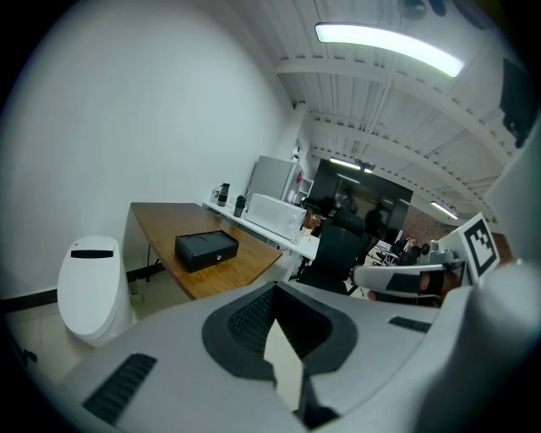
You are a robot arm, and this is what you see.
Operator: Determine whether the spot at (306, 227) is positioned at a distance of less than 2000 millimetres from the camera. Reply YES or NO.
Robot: YES
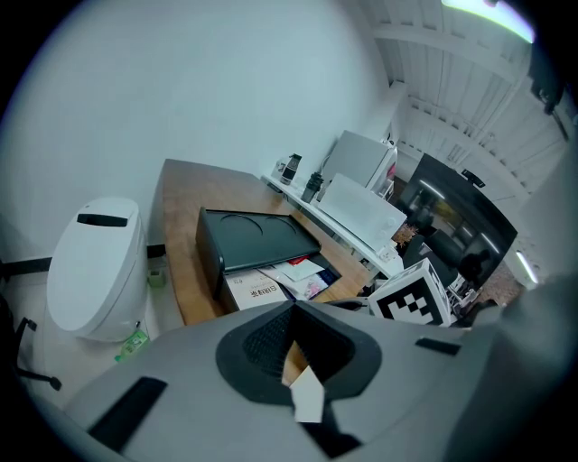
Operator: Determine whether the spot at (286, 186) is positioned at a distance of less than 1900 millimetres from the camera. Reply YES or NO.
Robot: YES
